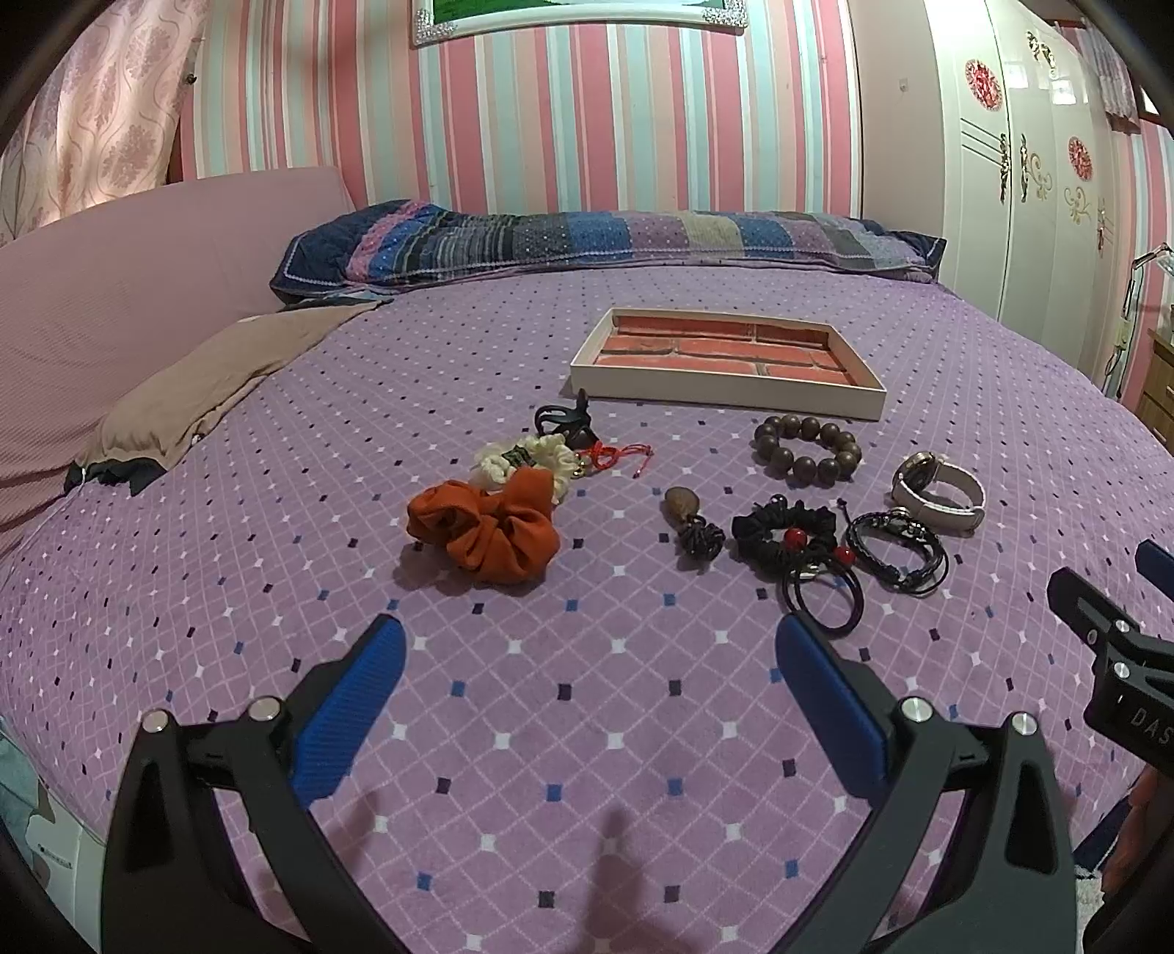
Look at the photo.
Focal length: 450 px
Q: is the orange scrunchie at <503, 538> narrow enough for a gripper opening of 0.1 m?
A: Yes.
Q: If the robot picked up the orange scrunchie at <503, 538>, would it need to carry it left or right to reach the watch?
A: right
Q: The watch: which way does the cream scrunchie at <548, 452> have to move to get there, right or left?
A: right
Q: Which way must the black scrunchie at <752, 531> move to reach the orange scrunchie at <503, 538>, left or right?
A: left
